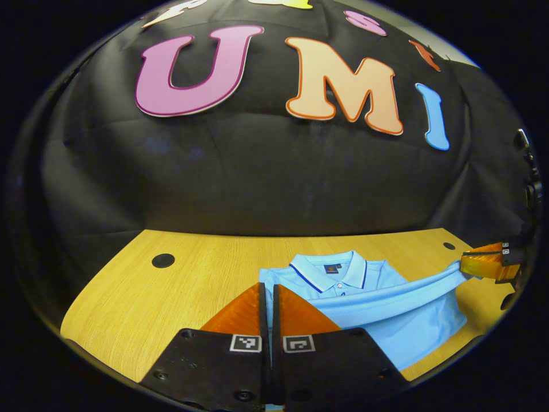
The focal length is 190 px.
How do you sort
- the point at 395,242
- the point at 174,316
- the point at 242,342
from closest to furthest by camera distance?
the point at 242,342 < the point at 174,316 < the point at 395,242

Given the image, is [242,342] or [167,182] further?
[167,182]

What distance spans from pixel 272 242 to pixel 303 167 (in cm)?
20.9

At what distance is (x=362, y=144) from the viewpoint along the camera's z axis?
1.223ft

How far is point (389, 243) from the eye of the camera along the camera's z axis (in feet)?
1.384

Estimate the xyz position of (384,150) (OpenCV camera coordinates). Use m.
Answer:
(0.277, -0.160, 0.384)

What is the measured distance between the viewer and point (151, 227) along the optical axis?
1.346ft

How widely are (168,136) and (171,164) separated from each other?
7.1cm

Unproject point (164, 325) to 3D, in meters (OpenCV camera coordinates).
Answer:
(-0.155, 0.191, 0.168)

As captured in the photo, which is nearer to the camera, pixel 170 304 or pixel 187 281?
pixel 170 304

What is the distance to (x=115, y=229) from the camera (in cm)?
36.5

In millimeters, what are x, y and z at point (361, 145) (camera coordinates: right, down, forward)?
(203, -163, 373)

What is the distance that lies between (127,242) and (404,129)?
0.861 meters

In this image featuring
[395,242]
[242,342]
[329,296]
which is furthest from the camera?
[395,242]

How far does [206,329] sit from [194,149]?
36.3 centimetres

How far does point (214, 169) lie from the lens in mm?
363

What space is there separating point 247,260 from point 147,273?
0.209 m

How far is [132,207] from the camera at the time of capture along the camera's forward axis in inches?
14.51

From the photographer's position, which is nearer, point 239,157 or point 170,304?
point 170,304

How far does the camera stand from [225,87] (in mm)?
284

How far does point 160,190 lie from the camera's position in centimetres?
36.6

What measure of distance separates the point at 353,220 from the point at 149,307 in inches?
19.82

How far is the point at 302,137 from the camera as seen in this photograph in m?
0.354
